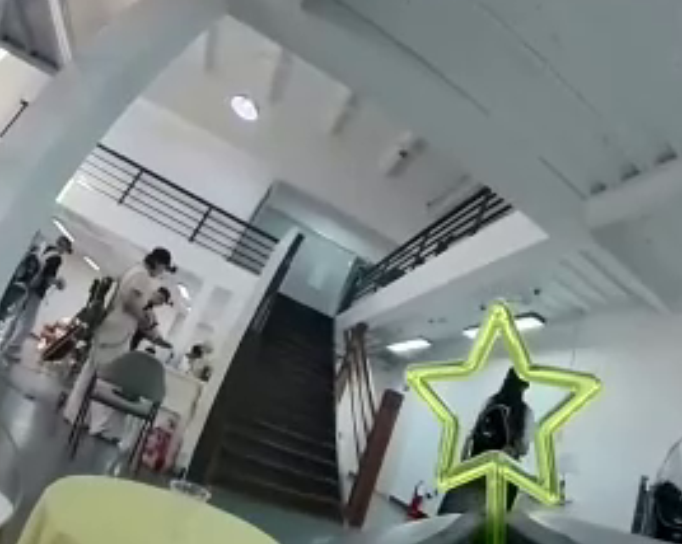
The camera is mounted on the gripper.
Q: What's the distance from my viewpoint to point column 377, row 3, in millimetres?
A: ~1746 mm
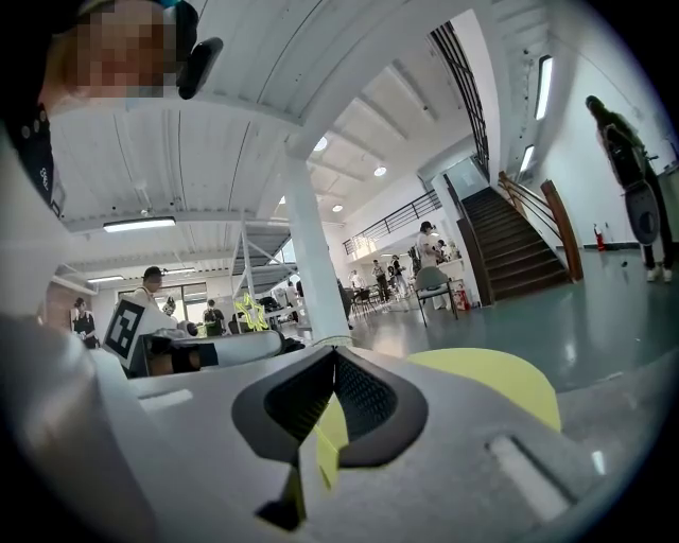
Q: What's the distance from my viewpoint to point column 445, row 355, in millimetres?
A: ~494 mm
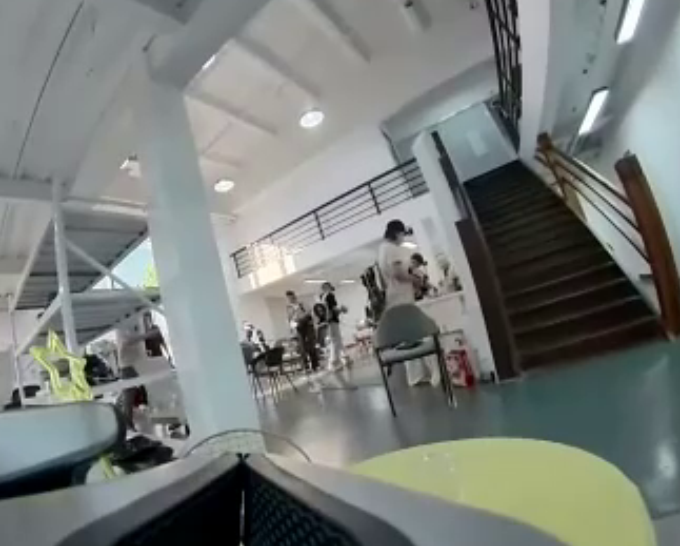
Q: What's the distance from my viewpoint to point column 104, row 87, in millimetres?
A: ~1521 mm
